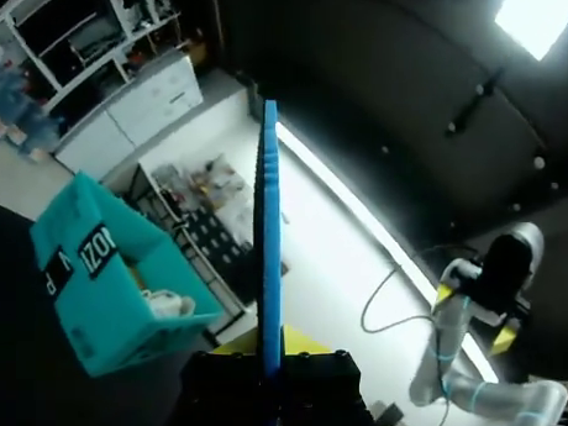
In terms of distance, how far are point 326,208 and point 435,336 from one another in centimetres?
300.0

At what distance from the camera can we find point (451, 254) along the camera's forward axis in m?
2.81

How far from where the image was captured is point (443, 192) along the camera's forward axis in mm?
2655

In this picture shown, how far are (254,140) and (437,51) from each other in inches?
113.21

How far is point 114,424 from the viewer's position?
19.8 cm

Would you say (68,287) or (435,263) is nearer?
(68,287)

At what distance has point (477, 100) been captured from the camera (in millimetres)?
1617

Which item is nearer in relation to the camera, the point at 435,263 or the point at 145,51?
the point at 145,51

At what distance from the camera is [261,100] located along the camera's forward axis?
11.892ft

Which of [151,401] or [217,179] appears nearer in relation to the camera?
[151,401]

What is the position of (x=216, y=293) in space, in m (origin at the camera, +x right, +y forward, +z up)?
(-0.820, 3.007, -0.977)

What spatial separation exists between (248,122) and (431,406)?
5.17m

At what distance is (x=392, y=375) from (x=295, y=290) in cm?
174.8

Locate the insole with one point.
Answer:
(271, 236)

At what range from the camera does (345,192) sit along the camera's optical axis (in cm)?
307.9

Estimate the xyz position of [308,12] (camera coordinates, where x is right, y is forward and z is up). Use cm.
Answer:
(29.8, 232.8, 229.3)

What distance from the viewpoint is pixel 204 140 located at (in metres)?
3.70

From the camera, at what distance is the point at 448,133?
212.9 centimetres
